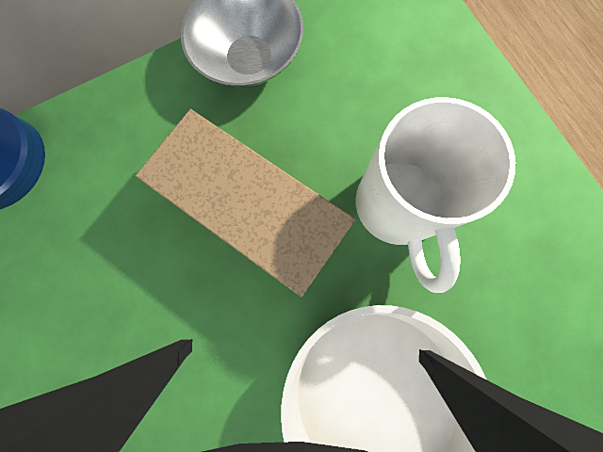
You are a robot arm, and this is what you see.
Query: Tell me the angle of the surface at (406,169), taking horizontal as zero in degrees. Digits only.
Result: 0
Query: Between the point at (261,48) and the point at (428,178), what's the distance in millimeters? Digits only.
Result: 192
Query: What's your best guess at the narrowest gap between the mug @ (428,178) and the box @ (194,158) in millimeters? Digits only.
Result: 13
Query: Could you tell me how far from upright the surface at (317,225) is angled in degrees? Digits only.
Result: 90
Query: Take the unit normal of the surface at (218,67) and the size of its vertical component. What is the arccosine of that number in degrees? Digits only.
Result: 38
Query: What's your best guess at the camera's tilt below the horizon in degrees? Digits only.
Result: 79
